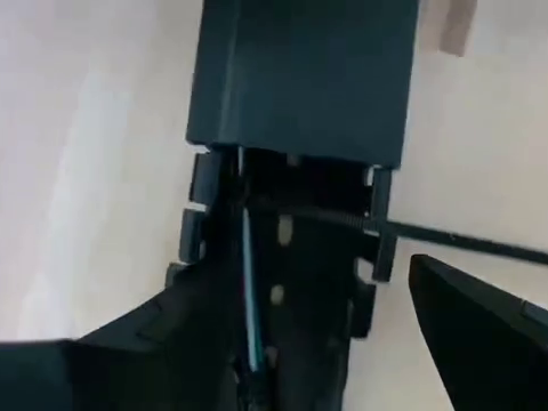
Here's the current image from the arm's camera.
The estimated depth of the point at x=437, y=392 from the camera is 0.13 metres.
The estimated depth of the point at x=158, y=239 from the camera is 0.14 metres.
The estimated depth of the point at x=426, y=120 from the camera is 0.14 metres.
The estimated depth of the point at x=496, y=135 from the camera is 0.14 metres.
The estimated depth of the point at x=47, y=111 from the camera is 0.14 metres.
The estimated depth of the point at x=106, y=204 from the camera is 0.14 metres.
